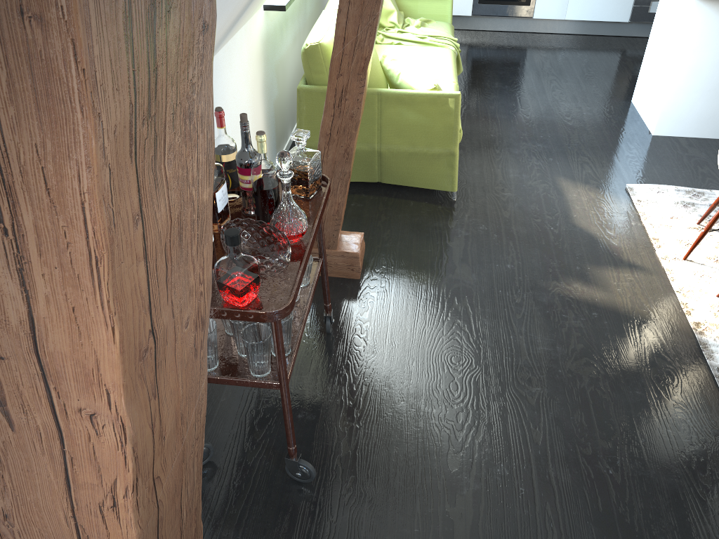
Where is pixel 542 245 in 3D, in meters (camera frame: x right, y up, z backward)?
(0.92, 0.12, -3.13)

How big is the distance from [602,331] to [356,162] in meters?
1.59

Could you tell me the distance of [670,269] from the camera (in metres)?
2.96

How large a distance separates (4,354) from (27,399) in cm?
3

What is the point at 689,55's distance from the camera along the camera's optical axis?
12.7ft

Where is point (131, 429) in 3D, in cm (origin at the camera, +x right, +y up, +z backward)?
(-12, -9, -33)

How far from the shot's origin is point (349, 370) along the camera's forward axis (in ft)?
7.96

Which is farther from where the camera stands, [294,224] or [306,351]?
[306,351]

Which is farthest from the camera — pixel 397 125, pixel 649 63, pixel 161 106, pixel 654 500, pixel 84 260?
pixel 649 63

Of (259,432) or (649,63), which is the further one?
(649,63)

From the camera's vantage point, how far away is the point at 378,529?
1892mm

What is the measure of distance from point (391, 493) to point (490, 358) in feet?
2.42

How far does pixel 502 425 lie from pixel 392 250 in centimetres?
114

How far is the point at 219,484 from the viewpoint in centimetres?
201

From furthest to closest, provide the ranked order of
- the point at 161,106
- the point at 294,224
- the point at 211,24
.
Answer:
1. the point at 294,224
2. the point at 211,24
3. the point at 161,106

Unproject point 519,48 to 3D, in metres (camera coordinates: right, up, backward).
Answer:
(1.47, 2.03, -5.71)

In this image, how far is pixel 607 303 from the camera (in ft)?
9.08

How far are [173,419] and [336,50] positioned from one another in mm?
2082

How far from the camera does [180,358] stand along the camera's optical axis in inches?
16.1

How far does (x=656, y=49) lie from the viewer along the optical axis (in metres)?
4.25

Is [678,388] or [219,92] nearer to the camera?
[678,388]

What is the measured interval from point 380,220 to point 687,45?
2292mm

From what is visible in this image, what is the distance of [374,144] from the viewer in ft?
11.0
